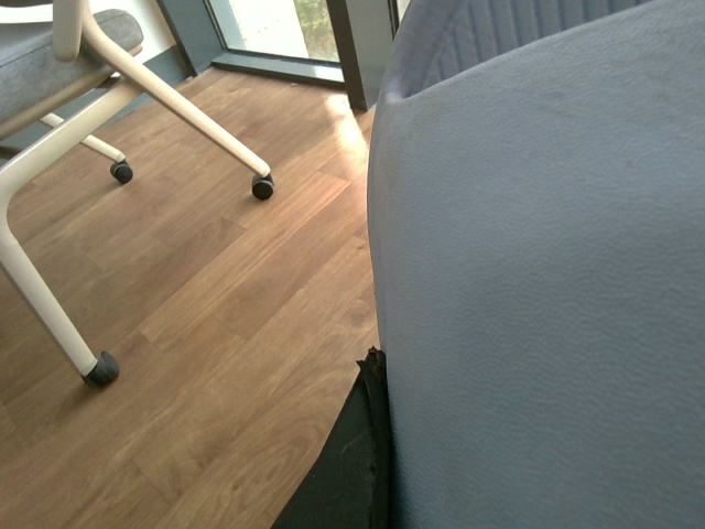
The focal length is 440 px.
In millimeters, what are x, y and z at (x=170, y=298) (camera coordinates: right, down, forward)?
(-344, 52, 830)

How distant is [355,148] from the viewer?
103.2 centimetres

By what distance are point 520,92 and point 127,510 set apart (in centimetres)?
70.0

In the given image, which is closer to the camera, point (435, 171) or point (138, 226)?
point (435, 171)

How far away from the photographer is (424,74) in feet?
0.282

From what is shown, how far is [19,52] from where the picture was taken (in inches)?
20.85

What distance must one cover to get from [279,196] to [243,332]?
35.5 centimetres

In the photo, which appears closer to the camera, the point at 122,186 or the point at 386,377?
the point at 386,377

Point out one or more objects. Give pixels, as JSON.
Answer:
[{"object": "pale blue slide sandal", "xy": [539, 274]}]

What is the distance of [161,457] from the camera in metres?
0.619

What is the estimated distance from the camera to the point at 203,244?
91.4 centimetres

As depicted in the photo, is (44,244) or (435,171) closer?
(435,171)

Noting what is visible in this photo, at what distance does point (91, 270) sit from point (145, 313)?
231 millimetres

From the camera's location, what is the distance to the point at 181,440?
2.062 ft

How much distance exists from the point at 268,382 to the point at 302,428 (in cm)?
9.5

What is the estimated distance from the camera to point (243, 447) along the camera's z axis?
59.9cm

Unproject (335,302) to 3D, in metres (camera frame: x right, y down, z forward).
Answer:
(-0.027, 0.052, 0.730)

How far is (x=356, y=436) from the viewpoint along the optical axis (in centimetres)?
6.8
